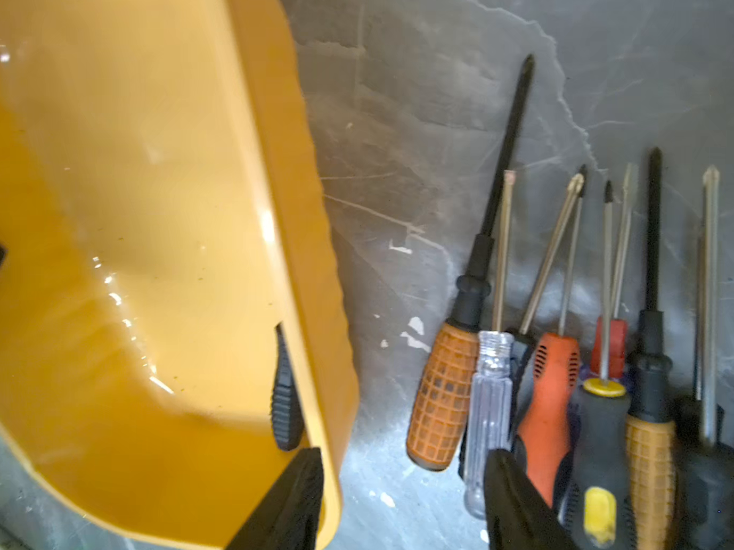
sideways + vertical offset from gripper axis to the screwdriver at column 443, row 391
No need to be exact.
right: 2 centimeters; down: 4 centimeters
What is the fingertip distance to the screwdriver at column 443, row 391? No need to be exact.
7 centimeters
